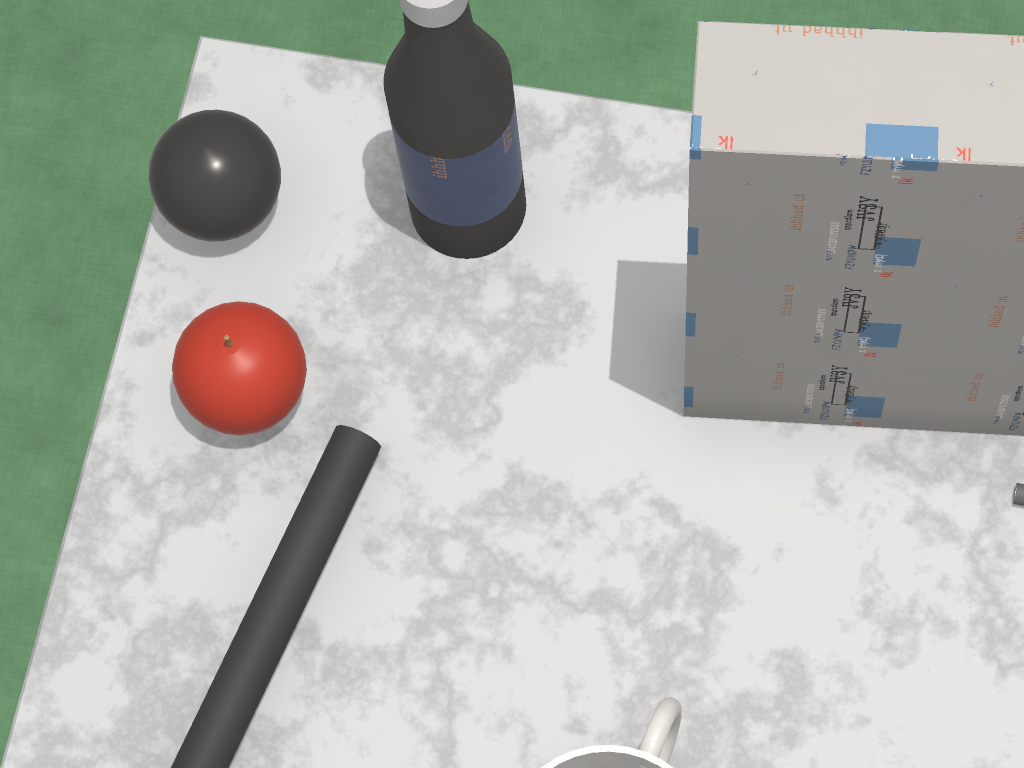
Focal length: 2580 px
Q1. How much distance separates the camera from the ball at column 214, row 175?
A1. Approximately 4.2 feet.

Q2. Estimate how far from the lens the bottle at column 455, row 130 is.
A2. Approximately 3.9 feet.

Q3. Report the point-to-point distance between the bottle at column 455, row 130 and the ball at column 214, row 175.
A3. Approximately 0.5 feet.

